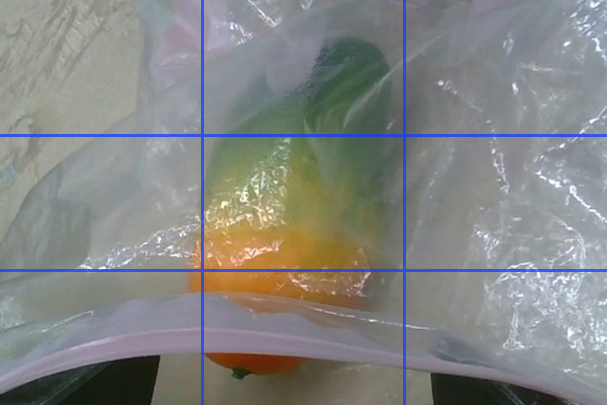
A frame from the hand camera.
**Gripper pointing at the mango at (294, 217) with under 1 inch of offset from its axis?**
yes

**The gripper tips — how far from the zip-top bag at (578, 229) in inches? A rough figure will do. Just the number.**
4

